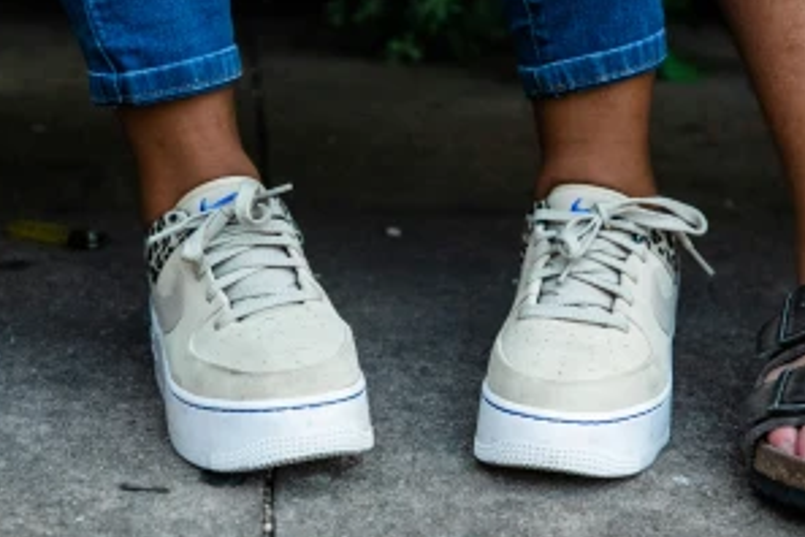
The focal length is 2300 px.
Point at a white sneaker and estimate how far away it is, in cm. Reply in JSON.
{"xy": [248, 337], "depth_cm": 107.3}
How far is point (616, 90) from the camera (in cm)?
116.1
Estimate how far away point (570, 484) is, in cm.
107.8
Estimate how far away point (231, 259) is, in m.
1.114
